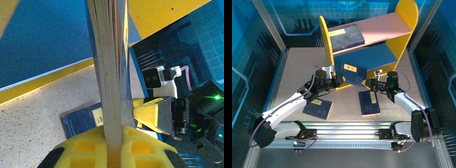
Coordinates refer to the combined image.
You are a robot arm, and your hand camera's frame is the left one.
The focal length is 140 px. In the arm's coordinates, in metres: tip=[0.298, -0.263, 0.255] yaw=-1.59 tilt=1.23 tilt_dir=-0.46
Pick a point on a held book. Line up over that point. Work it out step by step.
Held book: pixel (108, 63)
Going straight down, the gripper lands at: (4, 151)
Gap right in the picture ~ -0.038 m (measured parallel to the ground, though from here the point appears right of the landing spot)
Gap up in the picture ~ 0.022 m
Picture right, in the arm's axes = (cos(yaw), sin(yaw)) = (cos(-1.59), sin(-1.59)) = (-0.019, -1.000)
Picture up, in the arm's axes = (-sin(yaw), cos(yaw)) = (1.000, -0.019)
Move = gap right * picture right + gap up * picture up = -0.038 * (-0.019, -1.000) + 0.022 * (1.000, -0.019) = (0.023, 0.038) m
Target = tip + move = (0.298, -0.263) + (0.023, 0.038) = (0.321, -0.225) m
Distance to move = sqrt(0.023**2 + 0.038**2) = 0.044 m
Already lined up (within 0.02 m)? 0.044 >= 0.02, so no
